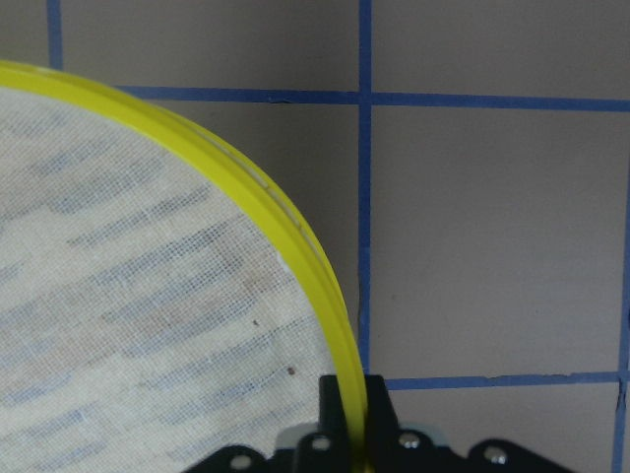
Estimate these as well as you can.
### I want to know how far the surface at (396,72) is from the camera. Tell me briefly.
Roughly 36.1 centimeters from the viewpoint.

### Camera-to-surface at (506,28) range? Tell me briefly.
About 36.5 centimeters from the camera.

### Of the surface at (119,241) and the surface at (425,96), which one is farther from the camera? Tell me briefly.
The more distant is the surface at (425,96).

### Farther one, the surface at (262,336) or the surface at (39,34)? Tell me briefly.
The surface at (39,34) sits farther back.

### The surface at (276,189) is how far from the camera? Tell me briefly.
Somewhere near 14.6 centimeters.

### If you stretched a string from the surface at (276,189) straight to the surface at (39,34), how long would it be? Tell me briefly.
Straight line: 30.2 centimeters.

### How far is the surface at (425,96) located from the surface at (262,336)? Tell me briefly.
About 27.3 centimeters.

